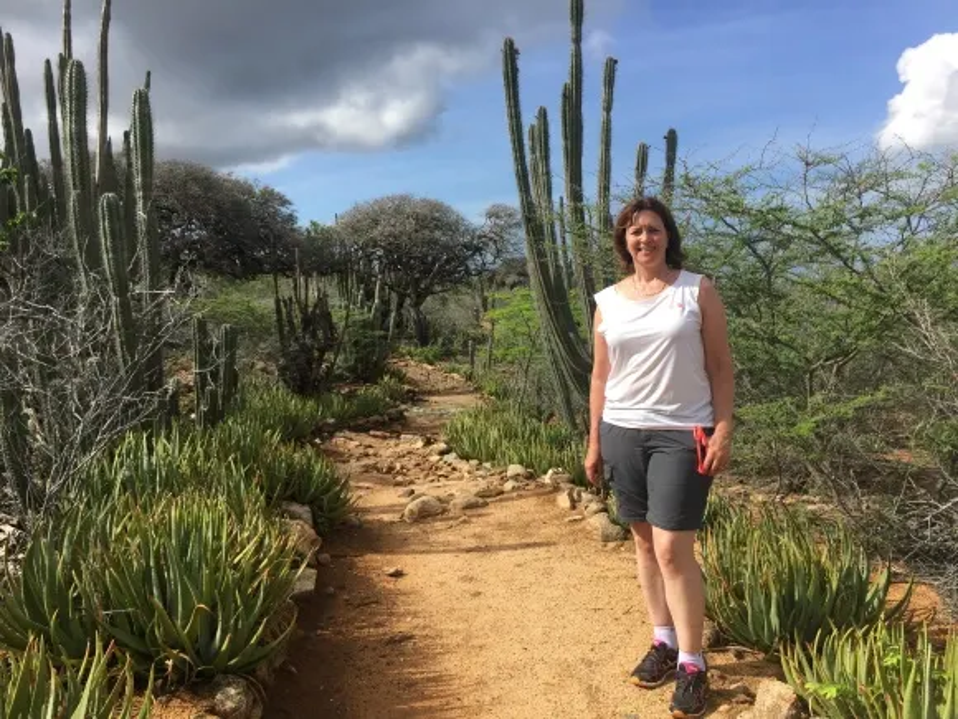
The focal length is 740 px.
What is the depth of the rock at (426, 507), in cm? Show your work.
Endpoints: (401, 515), (444, 504)
Actual size ≈ 36.1 cm
Size in the image = √((444 − 401)² + (515 − 504)²) = 44 px
Depth = focal length × actual size ÷ size in the image = 740 × 36.1 ÷ 44 = 607.1 cm
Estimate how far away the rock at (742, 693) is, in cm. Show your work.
Endpoints: (727, 693), (755, 693)
Actual size ≈ 11.1 cm
Size in the image = 755 − 727 = 28 px
Depth = focal length × actual size ÷ size in the image = 740 × 11.1 ÷ 28 = 293.4 cm
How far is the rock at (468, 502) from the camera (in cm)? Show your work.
Endpoints: (449, 506), (487, 502)
Actual size ≈ 31.8 cm
Size in the image = √((487 − 449)² + (506 − 502)²) = 38 px
Depth = focal length × actual size ÷ size in the image = 740 × 31.8 ÷ 38 = 619.3 cm
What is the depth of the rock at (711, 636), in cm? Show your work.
Endpoints: (709, 618), (707, 649)
Actual size ≈ 14.3 cm
Size in the image = √((709 − 707)² + (649 − 618)²) = 31 px
Depth = focal length × actual size ÷ size in the image = 740 × 14.3 ÷ 31 = 341.4 cm
